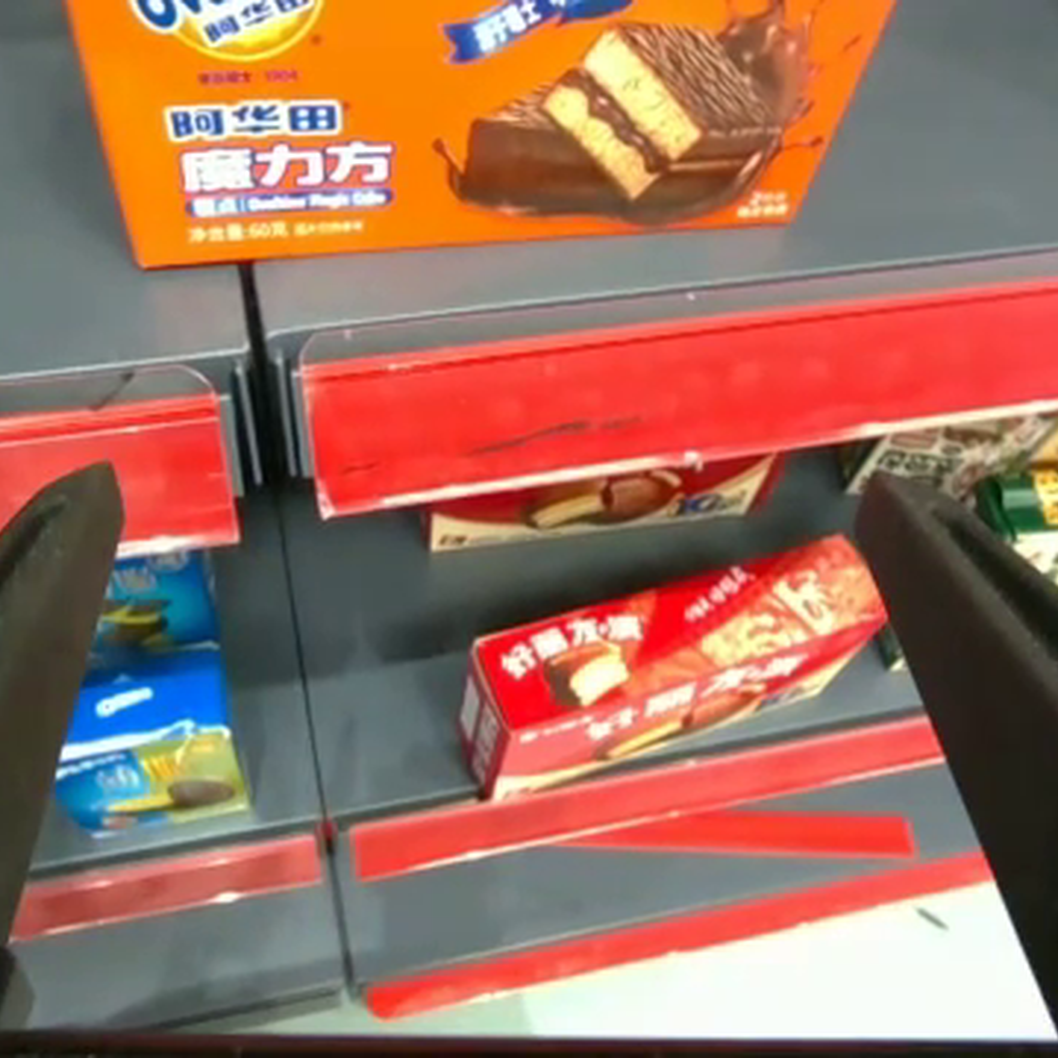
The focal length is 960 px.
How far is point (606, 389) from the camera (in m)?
0.26
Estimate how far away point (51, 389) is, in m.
0.23
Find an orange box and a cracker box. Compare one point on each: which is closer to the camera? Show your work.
Orange box: at (324, 127), depth ~ 23.0 cm
Cracker box: at (650, 665), depth ~ 53.5 cm
Comparison: 23.0 < 53.5
Answer: orange box
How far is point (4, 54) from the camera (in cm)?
29.7
